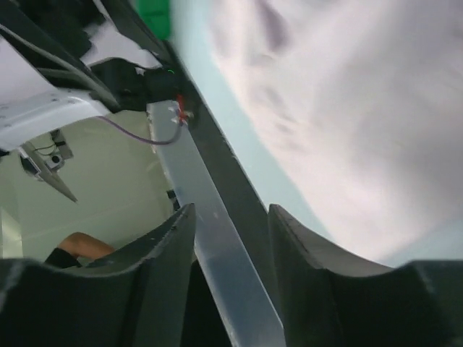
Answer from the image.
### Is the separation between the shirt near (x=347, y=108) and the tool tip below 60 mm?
no

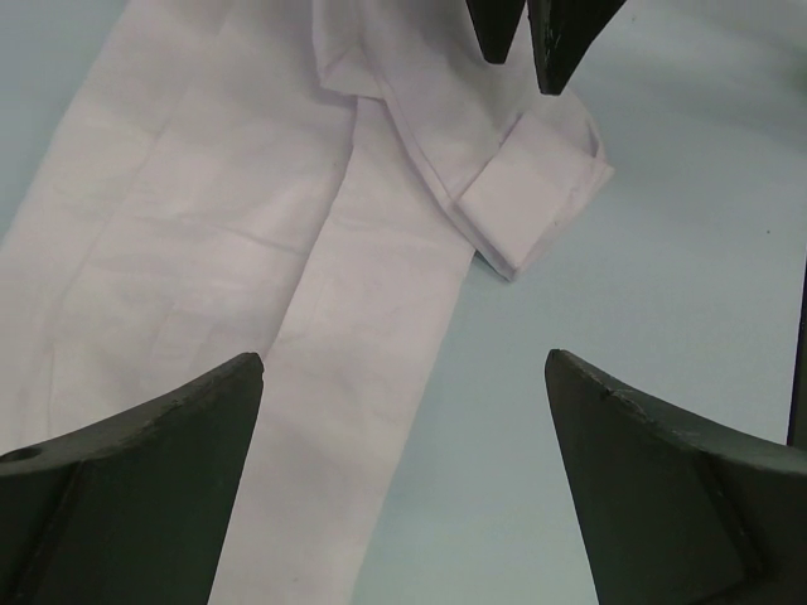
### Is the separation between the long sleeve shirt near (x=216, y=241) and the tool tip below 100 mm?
no

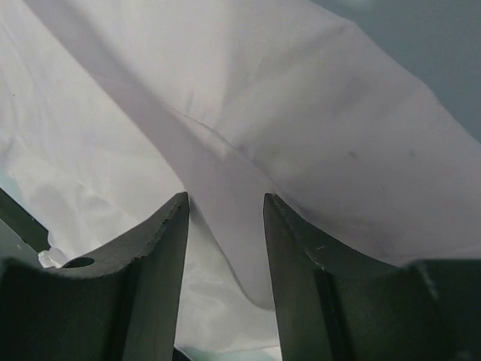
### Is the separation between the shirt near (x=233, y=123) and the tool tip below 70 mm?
yes

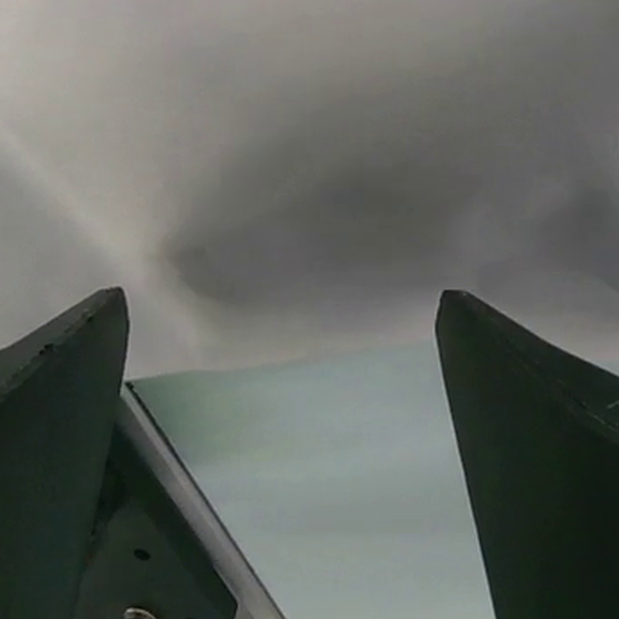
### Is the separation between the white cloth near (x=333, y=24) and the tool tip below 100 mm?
yes

